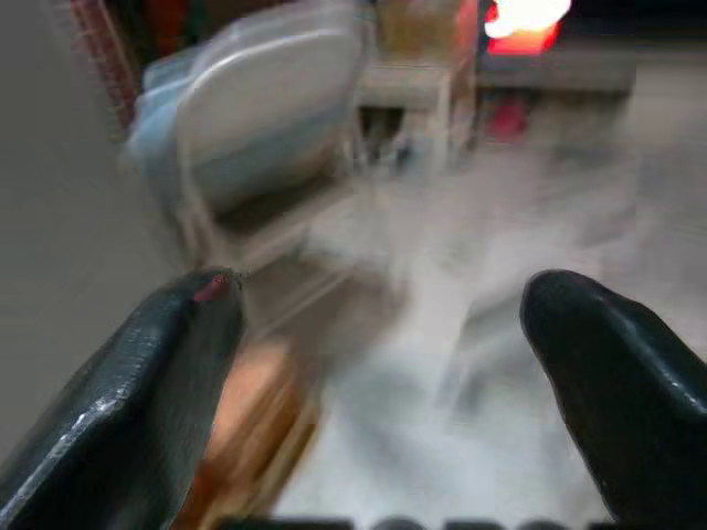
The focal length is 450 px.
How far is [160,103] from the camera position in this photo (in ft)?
2.057

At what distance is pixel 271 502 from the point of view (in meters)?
0.815

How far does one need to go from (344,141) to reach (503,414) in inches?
26.26

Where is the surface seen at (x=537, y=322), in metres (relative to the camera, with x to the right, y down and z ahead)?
(0.040, 0.013, 0.100)

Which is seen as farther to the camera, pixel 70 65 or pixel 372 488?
pixel 372 488

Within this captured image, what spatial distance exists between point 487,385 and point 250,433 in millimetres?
509

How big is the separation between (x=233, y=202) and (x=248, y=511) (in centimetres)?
57.7

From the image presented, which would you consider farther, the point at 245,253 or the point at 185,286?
the point at 245,253

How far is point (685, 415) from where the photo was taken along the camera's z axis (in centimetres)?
6.1

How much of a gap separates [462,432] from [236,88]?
74.7cm

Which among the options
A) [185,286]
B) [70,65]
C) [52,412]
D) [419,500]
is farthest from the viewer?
[419,500]

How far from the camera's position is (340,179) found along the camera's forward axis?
3.212 ft

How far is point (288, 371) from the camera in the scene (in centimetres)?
85.2

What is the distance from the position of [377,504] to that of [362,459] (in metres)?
0.086

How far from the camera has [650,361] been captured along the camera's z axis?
6.6 cm

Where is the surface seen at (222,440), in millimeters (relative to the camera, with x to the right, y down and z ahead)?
(-219, 287, 739)

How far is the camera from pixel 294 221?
87.9 centimetres

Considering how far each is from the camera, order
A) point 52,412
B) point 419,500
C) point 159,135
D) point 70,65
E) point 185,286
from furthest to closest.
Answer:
point 419,500 > point 159,135 > point 70,65 > point 185,286 > point 52,412

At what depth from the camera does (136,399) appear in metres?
0.060

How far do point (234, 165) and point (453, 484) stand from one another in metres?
0.709

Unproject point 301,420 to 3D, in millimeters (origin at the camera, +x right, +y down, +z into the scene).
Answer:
(-112, 315, 914)

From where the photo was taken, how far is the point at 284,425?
0.859 metres

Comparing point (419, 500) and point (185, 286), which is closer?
point (185, 286)
